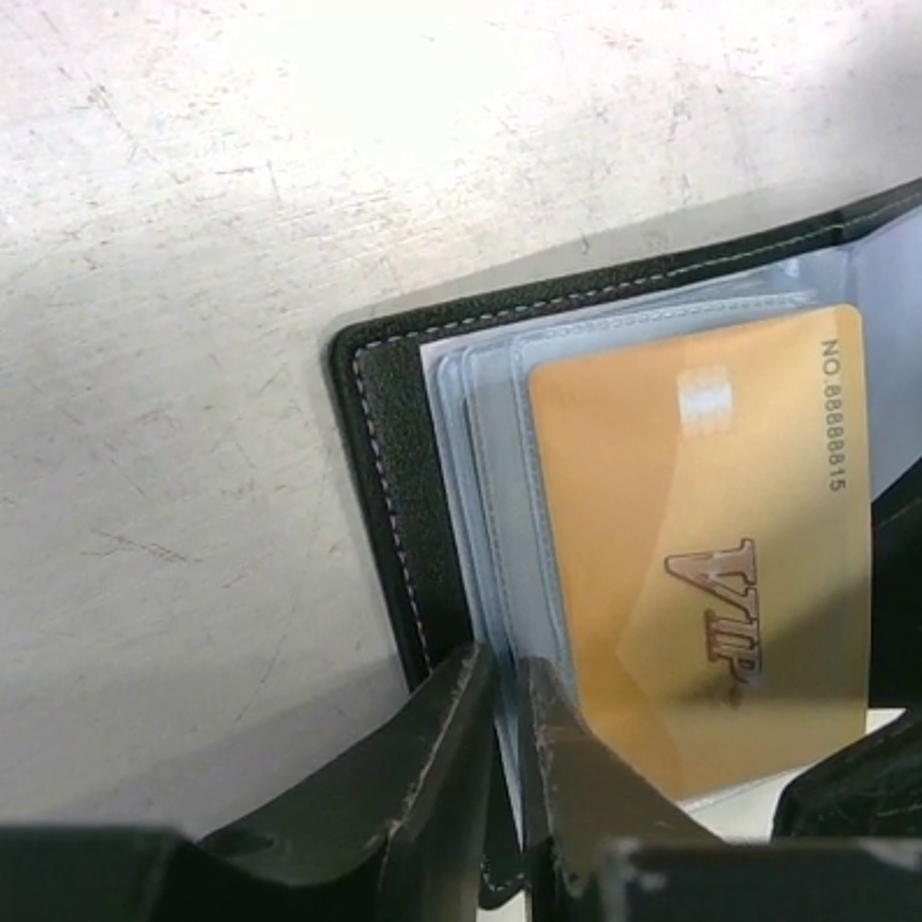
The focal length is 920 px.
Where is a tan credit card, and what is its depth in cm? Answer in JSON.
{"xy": [704, 458], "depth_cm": 14.7}
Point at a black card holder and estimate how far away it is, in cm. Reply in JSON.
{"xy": [379, 384], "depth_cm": 13.2}
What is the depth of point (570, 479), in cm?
14.3
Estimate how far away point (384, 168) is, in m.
0.131
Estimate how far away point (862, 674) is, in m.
0.167
